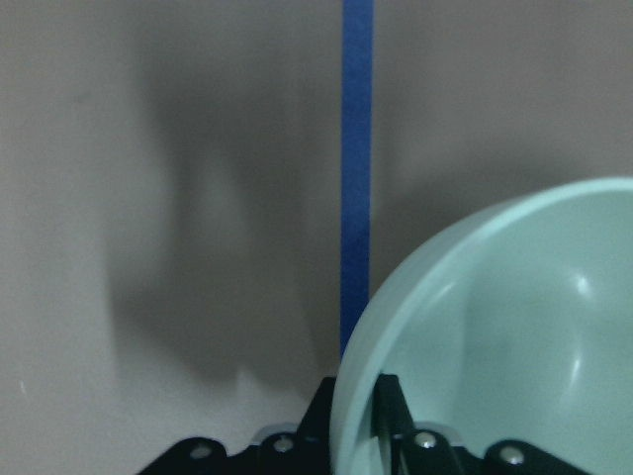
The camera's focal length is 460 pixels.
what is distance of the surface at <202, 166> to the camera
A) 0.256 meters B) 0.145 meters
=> B
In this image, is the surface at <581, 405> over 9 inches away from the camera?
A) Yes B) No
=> B
